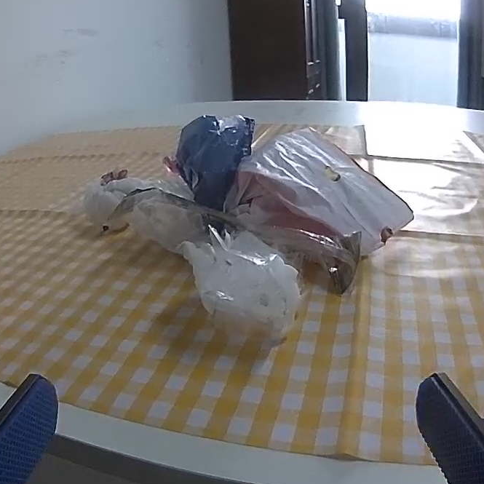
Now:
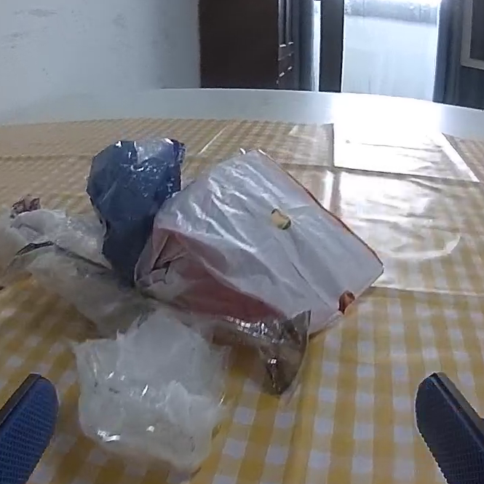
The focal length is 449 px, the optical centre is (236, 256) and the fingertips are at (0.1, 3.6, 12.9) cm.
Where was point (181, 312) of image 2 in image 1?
[261, 236]
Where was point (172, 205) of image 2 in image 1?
[251, 159]
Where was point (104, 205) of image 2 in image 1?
[196, 161]
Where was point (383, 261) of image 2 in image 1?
[414, 212]
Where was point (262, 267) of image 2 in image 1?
[323, 200]
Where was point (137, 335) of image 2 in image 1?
[233, 243]
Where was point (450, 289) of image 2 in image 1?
[469, 233]
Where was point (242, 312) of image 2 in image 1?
[311, 229]
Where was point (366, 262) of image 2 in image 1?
[400, 210]
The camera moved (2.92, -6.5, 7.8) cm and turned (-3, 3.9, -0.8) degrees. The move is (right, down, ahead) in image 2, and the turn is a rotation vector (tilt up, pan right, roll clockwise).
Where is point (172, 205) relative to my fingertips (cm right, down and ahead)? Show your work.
Same point in image 1: (251, 159)
Lens distortion: small
With the camera's turn undone = (251, 159) rotated by (3, -3.9, 0.8) degrees = (222, 134)
Parallax in y = 134 - 205 = -71 px
Pixels from centre = 134 - 256 = -122 px
Depth = (focal length * move down - pixels from centre * move ahead) / parallax = (449 * (-6.5) - (-122) * 7.8) / (-71) = (-2918.5 - (-951.6)) / (-71) = -1966.9 / (-71) = 27.7 cm
Right of the camera = (x - centre x) * depth / focal length = (172 - 236) * 27.7 / 449 = -3.9 cm
Down from the camera = (y - centre y) * depth / focal length = (205 - 256) * 27.7 / 449 = -3.1 cm
Offset = (right, down, depth) - fingertips = (-3.9, -3.1, 27.7) - (0.1, 3.6, 12.9) = (-4.0, -6.7, 14.8) cm
Between the fingers? no
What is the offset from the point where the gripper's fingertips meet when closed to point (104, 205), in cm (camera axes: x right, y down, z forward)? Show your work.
Same point in image 1: (196, 161)
Lens distortion: small
With the camera's turn undone = (196, 161) rotated by (3, -3.9, 0.8) degrees = (166, 134)
Parallax in y = 134 - 205 = -71 px
Pixels from centre = 134 - 256 = -122 px
Depth = (focal length * move down - pixels from centre * move ahead) / parallax = (449 * (-6.5) - (-122) * 7.8) / (-71) = (-2918.5 - (-951.6)) / (-71) = -1966.9 / (-71) = 27.7 cm
Right of the camera ≈ -8.4 cm
Down from the camera ≈ -3.3 cm
Offset = (right, down, depth) - fingertips = (-8.4, -3.3, 27.7) - (0.1, 3.6, 12.9) = (-8.5, -6.9, 14.8) cm
Between the fingers? no
